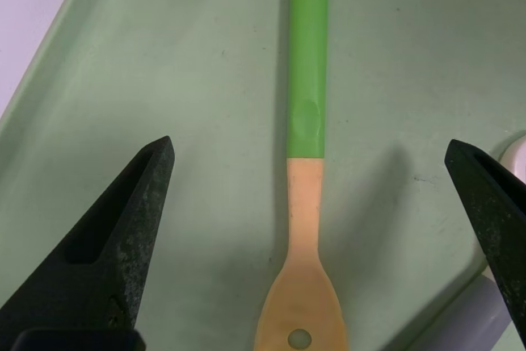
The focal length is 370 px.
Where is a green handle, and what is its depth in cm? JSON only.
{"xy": [307, 20], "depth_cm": 13.6}
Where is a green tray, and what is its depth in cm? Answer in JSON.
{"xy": [489, 46], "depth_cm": 14.6}
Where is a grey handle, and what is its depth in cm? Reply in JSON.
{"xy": [463, 332], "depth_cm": 13.5}
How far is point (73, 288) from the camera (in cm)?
6.8
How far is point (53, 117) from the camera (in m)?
0.153
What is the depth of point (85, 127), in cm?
15.3
